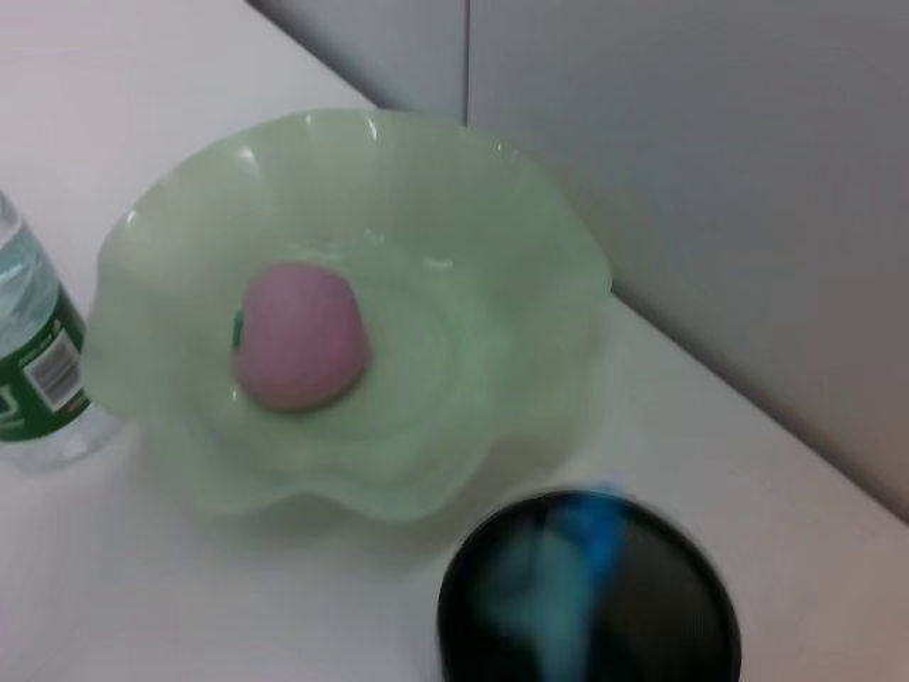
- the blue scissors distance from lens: 0.265 m
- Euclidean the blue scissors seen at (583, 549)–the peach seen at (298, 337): 0.154 m
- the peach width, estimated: 0.056 m
